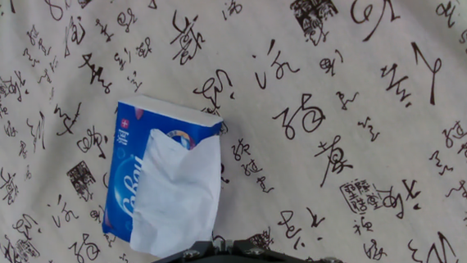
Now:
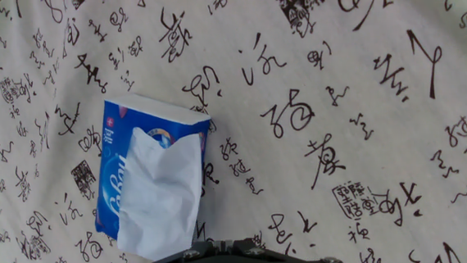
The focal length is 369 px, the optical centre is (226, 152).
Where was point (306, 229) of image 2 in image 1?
[314, 224]
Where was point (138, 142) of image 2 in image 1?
[157, 144]
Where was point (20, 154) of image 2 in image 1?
[7, 155]
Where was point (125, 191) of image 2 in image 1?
[140, 192]
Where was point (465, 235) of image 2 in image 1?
[457, 225]
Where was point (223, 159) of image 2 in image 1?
[234, 159]
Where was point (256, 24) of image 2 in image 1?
[270, 31]
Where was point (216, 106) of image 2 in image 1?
[229, 108]
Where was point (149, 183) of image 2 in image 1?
[167, 184]
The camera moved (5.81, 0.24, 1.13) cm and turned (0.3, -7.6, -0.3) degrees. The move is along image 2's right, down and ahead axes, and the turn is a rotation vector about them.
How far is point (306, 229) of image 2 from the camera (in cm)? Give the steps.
In image 1: (314, 224)
Lens distortion: small
With the camera's turn undone = (314, 224) rotated by (-0.3, 7.6, 0.3) degrees = (367, 230)
Disparity in x = 367 - 306 = 61 px
Pixels from centre = 367 - 226 = 141 px
Depth = (focal length · move right - pixels from centre · move ahead) / disparity = (369 · 5.81 - 141 · 1.13) / 61 = (2143.89 - 159.33) / 61 = 1984.56 / 61 = 32.5 cm
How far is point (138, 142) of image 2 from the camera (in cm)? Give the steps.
In image 1: (157, 144)
Lens distortion: small
With the camera's turn undone = (157, 144) rotated by (-0.3, 7.6, 0.3) degrees = (207, 146)
Disparity in x = 207 - 138 = 69 px
Pixels from centre = 207 - 226 = -19 px
Depth = (focal length · move right - pixels from centre · move ahead) / disparity = (369 · 5.81 - (-19) · 1.13) / 69 = (2143.89 - (-21.47)) / 69 = 2165.36 / 69 = 31.4 cm
